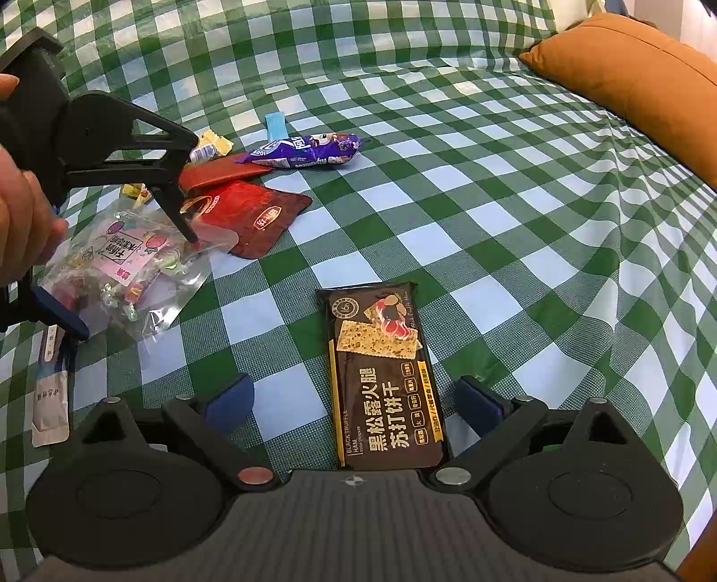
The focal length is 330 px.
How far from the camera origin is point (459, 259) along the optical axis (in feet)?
0.654

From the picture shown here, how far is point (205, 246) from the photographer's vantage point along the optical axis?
0.221 m

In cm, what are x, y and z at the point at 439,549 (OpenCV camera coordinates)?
(1.3, 3.7, 3.9)

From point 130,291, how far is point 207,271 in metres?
0.062

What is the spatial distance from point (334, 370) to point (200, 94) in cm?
43.0

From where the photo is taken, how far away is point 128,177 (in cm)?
15.3

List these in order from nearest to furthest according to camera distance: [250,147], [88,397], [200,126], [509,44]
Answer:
[88,397] → [250,147] → [200,126] → [509,44]

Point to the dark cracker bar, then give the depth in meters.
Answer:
[386, 381], 0.150 meters

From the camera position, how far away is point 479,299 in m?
0.180

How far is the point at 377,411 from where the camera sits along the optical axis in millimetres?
141

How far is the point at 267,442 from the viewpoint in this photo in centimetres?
13.6

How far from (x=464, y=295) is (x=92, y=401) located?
22.9 cm

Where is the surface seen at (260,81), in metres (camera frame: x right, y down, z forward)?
(-0.134, -0.310, 0.389)

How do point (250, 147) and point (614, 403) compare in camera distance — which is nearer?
point (614, 403)

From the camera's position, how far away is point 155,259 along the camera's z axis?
215 mm

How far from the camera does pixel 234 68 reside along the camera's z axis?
1.190 feet

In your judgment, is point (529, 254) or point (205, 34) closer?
point (529, 254)

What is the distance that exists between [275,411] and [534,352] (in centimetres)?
13.2
